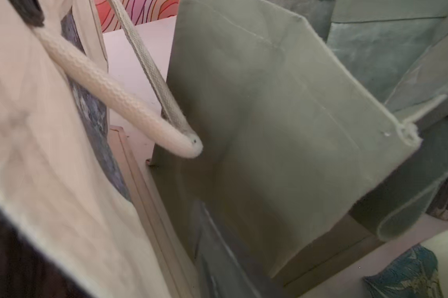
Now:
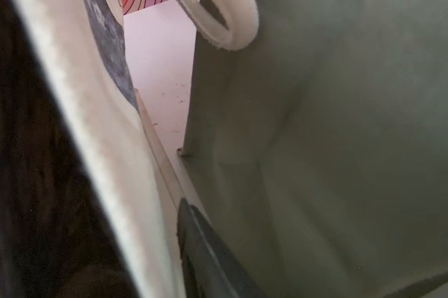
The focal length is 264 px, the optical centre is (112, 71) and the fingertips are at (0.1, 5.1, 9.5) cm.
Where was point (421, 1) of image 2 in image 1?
[311, 66]
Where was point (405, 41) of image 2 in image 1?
[303, 89]
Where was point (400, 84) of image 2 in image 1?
[297, 118]
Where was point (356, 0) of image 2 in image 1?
[280, 56]
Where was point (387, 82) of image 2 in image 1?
[291, 116]
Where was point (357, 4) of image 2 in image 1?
[280, 58]
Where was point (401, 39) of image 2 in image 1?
[302, 87]
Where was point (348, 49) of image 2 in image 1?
[271, 91]
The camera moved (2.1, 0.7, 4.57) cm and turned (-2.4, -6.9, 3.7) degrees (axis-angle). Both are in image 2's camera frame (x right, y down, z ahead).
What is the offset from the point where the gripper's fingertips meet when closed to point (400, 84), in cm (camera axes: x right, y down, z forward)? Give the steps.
Same point in image 1: (297, 118)
Lens distortion: small
With the camera's turn undone = (297, 118) rotated by (2.4, 6.9, -3.7) degrees = (350, 97)
Parallax in x = 350 - 400 = -50 px
Pixels from centre = 350 - 112 = 238 px
Depth = (focal length × move right - pixels from centre × move ahead) / parallax = (264 × 2.1 - 238 × 4.57) / (-50) = (554.4 - 1087.66) / (-50) = -533.26 / (-50) = 10.7 cm
Right of the camera = (x - centre x) × depth / focal length = (400 - 112) × 10.7 / 264 = 11.7 cm
Down from the camera = (y - centre y) × depth / focal length = (84 - 71) × 10.7 / 264 = 0.5 cm
Offset = (right, down, depth) - fingertips = (11.7, 0.5, 10.7) - (0.1, 5.1, 9.5) = (11.6, -4.6, 1.2) cm
Between the fingers? no
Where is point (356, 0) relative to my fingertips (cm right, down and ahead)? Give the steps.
Same point in image 1: (280, 56)
Lens distortion: small
With the camera's turn undone = (280, 56) rotated by (2.4, 6.9, -3.7) degrees = (328, 30)
Parallax in y = 30 - 0 = 30 px
Pixels from centre = 30 - 71 = -41 px
Depth = (focal length × move down - pixels from centre × move ahead) / parallax = (264 × 0.7 - (-41) × 4.57) / 30 = (184.8 - (-187.37)) / 30 = 372.17 / 30 = 12.4 cm
Right of the camera ≈ 11.5 cm
Down from the camera ≈ -3.1 cm
Offset = (right, down, depth) - fingertips = (11.5, -3.1, 12.4) - (0.1, 5.1, 9.5) = (11.4, -8.2, 2.9) cm
Between the fingers? no
